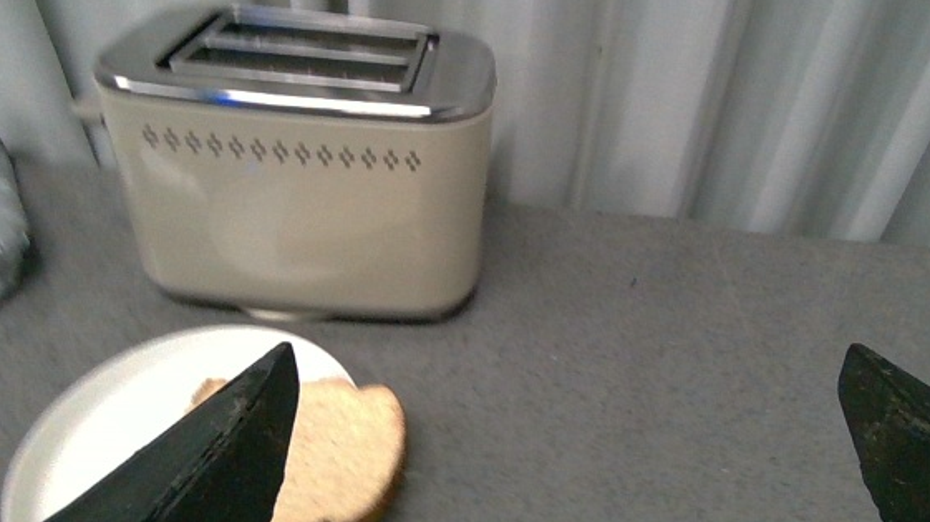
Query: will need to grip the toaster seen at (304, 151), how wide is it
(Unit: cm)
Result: 23.7 centimetres
